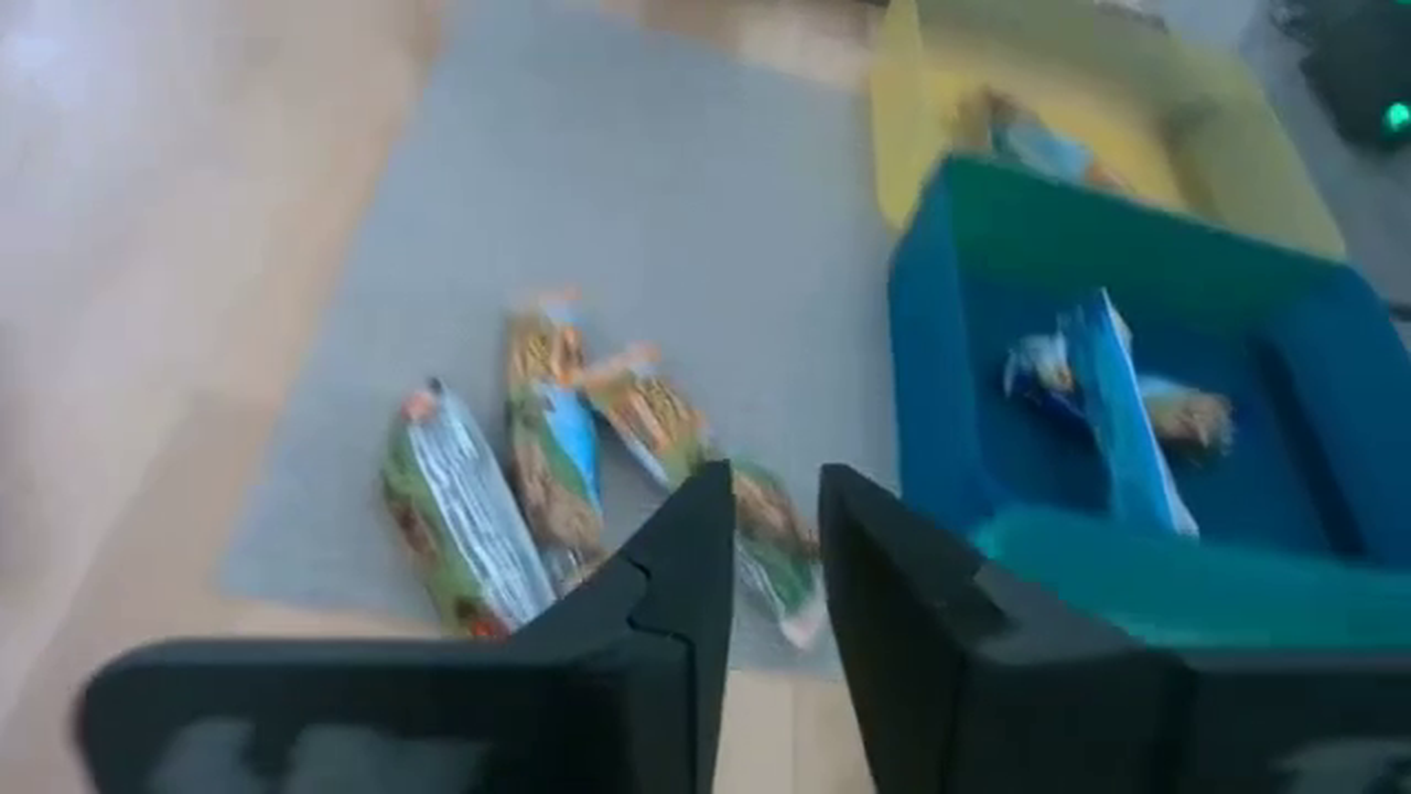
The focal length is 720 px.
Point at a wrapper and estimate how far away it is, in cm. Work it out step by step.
Pixel: (472, 552)
Edge pixels: (401, 538), (507, 490)
Size in pixels = √((507 − 401)² + (538 − 490)²) = 116 px
Real size ≈ 3.7 cm
Distance from the camera = focal length × real size ÷ size in pixels = 720 × 3.7 ÷ 116 = 23.0 cm
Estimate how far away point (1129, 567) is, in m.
0.27
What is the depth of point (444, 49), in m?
0.38
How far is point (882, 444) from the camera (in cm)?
32.6
